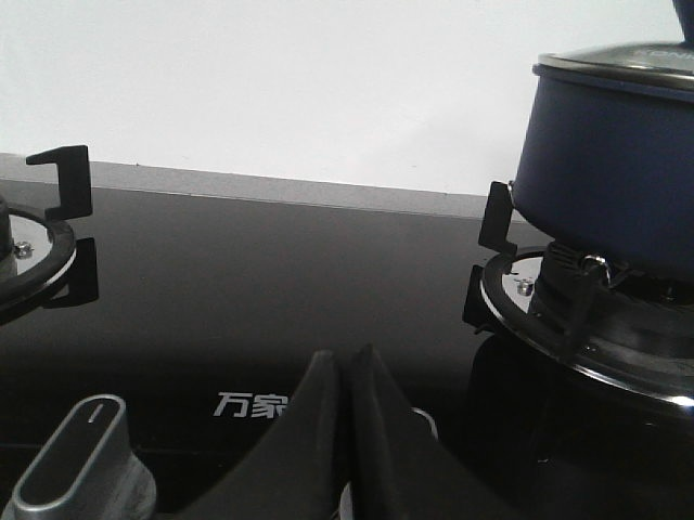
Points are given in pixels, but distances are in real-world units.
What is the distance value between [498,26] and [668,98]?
1.084 feet

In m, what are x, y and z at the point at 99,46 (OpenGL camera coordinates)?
(-0.230, 0.178, -0.500)

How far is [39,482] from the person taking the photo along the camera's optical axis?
0.452 feet

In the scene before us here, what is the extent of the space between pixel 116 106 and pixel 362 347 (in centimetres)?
37.7

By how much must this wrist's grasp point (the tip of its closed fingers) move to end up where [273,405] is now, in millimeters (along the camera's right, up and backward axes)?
(-33, -42, -123)

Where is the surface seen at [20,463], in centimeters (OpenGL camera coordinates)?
(-12.1, -8.3, -19.9)

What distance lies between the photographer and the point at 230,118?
53.4cm

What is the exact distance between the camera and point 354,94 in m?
0.533

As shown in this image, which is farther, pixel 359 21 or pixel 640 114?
pixel 359 21

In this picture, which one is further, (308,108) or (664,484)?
(308,108)

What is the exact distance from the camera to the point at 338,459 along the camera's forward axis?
0.093 m

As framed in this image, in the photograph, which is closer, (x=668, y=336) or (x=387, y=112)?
(x=668, y=336)

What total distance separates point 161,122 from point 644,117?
0.436 meters

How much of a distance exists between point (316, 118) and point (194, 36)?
0.135 m

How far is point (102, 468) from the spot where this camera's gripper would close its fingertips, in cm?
8.4

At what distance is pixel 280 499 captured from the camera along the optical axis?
0.209 feet

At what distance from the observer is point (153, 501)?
0.534ft

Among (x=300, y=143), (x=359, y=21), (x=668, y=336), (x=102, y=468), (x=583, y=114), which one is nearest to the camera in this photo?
(x=102, y=468)

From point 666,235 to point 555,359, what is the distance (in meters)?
0.084

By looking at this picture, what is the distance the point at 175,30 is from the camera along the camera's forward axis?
1.639ft

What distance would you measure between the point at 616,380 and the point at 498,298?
80mm

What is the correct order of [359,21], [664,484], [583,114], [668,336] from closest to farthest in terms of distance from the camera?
[664,484]
[583,114]
[668,336]
[359,21]

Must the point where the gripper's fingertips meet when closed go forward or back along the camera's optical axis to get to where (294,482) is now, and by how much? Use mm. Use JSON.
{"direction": "back", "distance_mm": 49}

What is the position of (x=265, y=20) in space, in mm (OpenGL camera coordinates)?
(-77, 204, -502)

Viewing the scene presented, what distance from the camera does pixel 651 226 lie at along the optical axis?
24.3cm

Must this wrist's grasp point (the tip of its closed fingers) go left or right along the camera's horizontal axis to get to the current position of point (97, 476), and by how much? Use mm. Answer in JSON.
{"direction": "left", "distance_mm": 69}

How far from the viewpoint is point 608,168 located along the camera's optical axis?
248 mm
